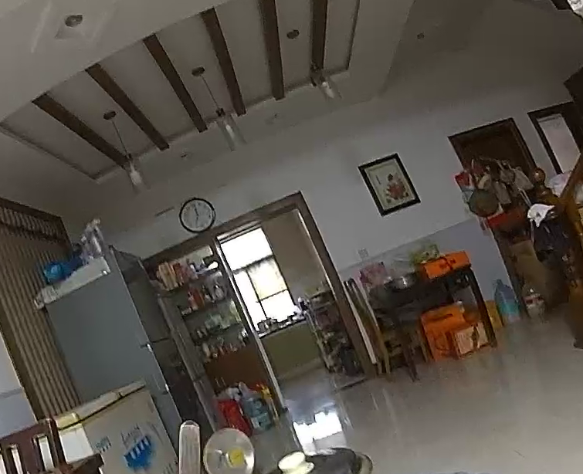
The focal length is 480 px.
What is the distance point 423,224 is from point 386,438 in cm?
277.6

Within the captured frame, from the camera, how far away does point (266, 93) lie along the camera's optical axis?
4.30 m

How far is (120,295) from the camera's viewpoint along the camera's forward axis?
9.961ft

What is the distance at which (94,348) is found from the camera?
2.97 meters

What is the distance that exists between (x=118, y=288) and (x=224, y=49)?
1.85 metres

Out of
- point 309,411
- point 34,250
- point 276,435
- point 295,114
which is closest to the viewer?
point 34,250

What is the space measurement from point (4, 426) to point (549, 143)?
239.40 inches

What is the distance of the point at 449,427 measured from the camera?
2.49 metres

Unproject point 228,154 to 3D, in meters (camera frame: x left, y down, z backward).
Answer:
(0.639, -0.894, -5.049)

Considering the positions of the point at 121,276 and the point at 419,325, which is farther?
the point at 419,325

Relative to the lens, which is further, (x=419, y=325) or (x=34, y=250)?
(x=419, y=325)

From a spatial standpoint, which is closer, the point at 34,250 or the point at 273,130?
the point at 34,250

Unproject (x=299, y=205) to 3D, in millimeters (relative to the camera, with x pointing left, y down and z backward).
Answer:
(-95, -330, -5005)

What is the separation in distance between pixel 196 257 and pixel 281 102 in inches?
74.88

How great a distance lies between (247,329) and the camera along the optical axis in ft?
16.07

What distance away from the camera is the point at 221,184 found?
16.472 feet

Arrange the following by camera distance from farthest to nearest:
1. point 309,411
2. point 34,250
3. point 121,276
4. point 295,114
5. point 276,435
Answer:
point 295,114 → point 309,411 → point 276,435 → point 34,250 → point 121,276

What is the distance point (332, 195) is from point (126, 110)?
238.7 cm

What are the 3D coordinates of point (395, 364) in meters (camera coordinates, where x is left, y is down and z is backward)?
(-1.062, 1.205, -4.543)

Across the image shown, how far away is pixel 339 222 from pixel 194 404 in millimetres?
2489

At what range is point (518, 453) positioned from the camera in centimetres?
180.6

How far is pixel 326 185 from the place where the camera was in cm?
503.8

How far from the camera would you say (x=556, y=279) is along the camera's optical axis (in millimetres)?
4219
